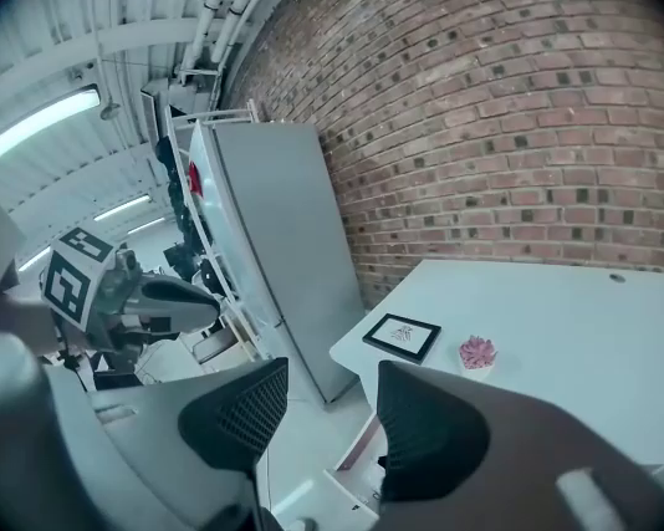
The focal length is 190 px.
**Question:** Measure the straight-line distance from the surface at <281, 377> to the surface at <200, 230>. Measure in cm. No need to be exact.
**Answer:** 117 centimeters

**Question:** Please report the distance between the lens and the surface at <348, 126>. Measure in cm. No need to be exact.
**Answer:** 76 centimeters

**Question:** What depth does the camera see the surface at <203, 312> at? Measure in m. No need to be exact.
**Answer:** 0.19 meters

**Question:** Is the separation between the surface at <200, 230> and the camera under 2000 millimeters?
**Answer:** Yes

